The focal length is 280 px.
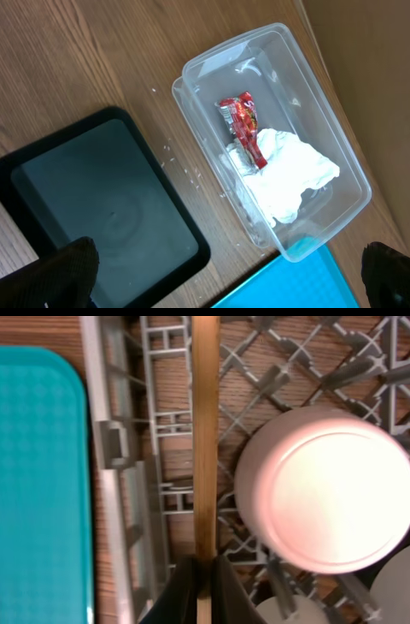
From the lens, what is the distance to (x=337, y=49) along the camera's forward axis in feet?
1.69

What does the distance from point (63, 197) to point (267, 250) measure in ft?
1.10

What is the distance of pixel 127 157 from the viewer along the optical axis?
1.430ft

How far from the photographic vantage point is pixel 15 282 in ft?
0.22

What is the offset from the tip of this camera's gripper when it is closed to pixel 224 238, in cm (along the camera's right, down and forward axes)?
(2.6, 10.7, 37.0)

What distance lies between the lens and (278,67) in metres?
0.47

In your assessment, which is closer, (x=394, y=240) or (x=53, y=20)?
(x=53, y=20)

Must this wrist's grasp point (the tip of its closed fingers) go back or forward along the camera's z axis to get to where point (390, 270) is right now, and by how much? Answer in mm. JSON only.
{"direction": "back", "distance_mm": 20}

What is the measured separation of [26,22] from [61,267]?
0.46 meters

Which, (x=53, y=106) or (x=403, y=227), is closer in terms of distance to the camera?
(x=53, y=106)

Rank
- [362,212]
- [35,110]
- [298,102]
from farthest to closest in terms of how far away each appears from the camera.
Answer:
[362,212] → [298,102] → [35,110]

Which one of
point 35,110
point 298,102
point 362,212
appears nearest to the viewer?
point 35,110

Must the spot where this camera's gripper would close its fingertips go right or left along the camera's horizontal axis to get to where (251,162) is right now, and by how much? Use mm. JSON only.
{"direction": "right", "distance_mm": 66}

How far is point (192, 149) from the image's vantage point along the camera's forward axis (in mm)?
465

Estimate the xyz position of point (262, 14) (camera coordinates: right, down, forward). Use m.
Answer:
(0.111, -0.268, 0.522)

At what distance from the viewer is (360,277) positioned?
52.6 centimetres

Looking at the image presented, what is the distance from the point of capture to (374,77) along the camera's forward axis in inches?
18.34

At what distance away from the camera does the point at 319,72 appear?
54.5 centimetres

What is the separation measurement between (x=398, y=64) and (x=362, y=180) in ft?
0.64

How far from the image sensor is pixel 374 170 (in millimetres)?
552

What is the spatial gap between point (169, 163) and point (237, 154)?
4.33 inches

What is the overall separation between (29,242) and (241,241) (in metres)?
0.31

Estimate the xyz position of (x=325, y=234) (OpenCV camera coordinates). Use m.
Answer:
(0.180, 0.121, 0.399)

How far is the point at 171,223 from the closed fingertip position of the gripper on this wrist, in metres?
0.36

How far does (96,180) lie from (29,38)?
0.22 m

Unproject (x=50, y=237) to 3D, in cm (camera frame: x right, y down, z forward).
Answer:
(-21.2, 11.5, 40.3)
